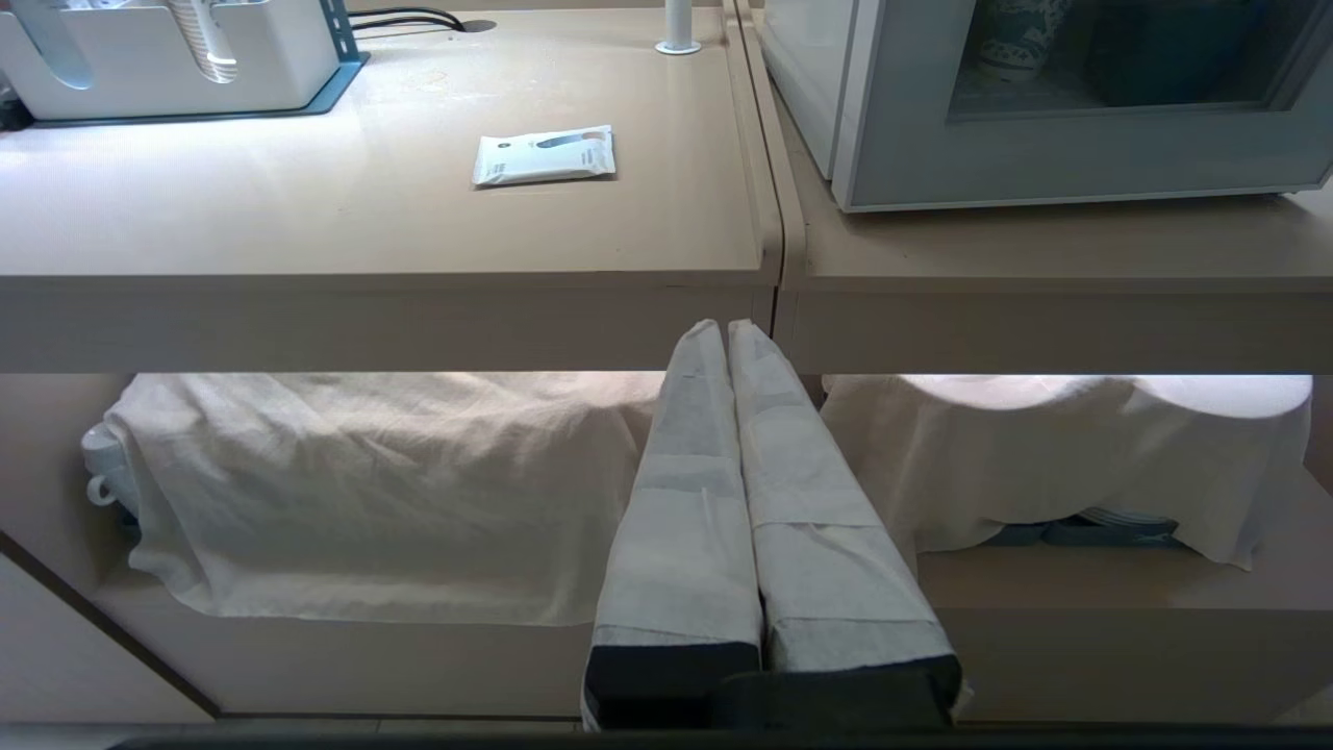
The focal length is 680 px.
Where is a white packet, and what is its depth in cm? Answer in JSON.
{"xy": [567, 154], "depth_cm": 61.4}
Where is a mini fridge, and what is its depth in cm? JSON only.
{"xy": [928, 121], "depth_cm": 47.5}
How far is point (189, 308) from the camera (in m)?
0.517
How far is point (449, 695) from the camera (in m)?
1.043
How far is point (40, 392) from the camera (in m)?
0.788
